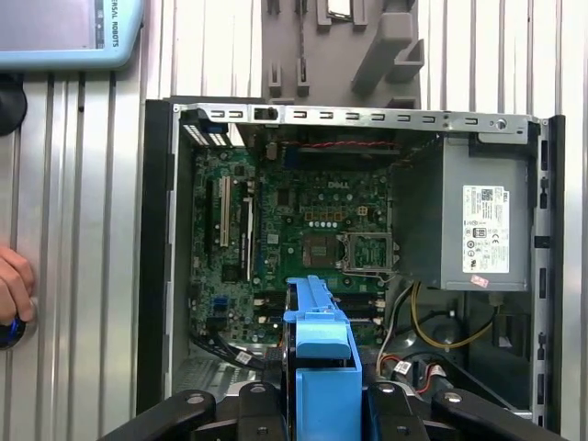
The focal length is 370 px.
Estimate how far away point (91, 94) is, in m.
0.47
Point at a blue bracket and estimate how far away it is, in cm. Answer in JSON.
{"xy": [327, 390], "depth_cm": 11.6}
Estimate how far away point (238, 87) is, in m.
0.48
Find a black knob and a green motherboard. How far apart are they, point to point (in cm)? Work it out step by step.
Black knob: at (15, 119), depth ≈ 46.5 cm
Green motherboard: at (274, 222), depth ≈ 45.7 cm
Gap across the image ≈ 36.1 cm
Depth gap = 46.5 − 45.7 = 0.8 cm
Distance = √(gap across the image² + depth gap²) = √(36.1² + 0.8²) = 36.1 cm
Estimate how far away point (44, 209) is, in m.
0.47
